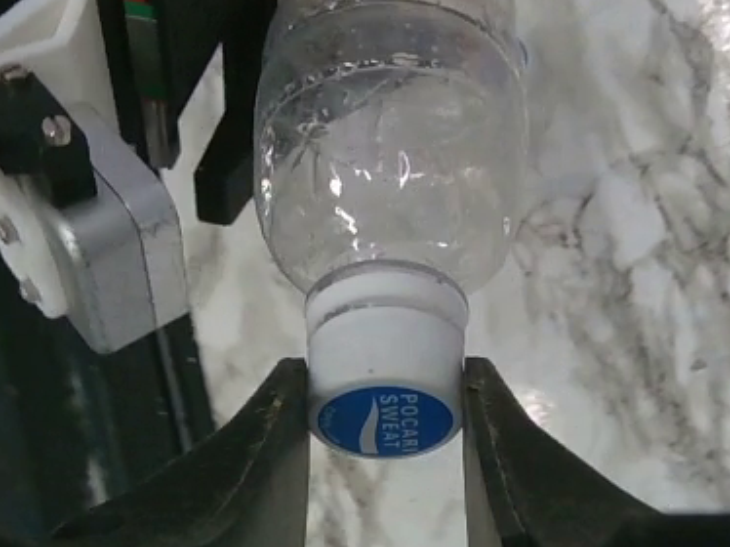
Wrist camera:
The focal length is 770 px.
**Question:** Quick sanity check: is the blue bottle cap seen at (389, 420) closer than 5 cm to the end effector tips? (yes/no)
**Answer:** Yes

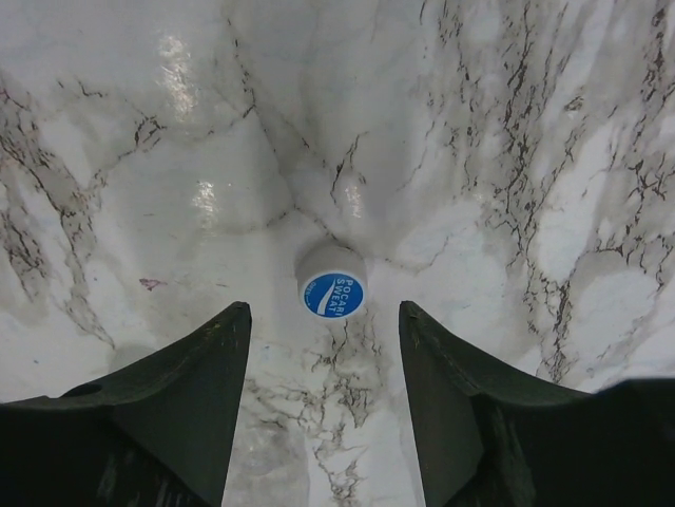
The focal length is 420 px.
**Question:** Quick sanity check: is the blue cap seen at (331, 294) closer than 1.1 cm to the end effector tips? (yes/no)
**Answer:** No

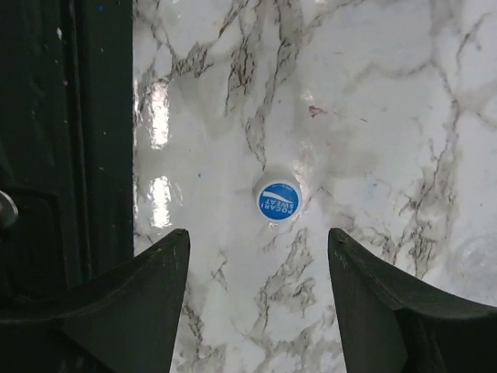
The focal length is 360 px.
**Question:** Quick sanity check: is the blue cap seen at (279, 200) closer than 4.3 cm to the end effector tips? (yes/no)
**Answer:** No

